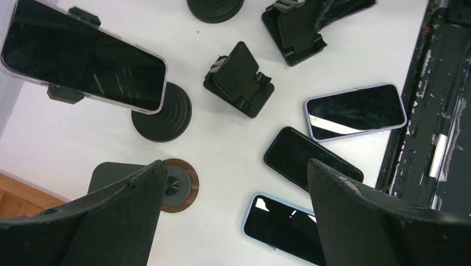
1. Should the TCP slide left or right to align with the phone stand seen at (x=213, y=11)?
left
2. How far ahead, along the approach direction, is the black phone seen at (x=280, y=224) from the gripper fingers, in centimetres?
5
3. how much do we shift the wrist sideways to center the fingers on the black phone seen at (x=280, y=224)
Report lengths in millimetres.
67 right
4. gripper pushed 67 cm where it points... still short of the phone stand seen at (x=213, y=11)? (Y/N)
N
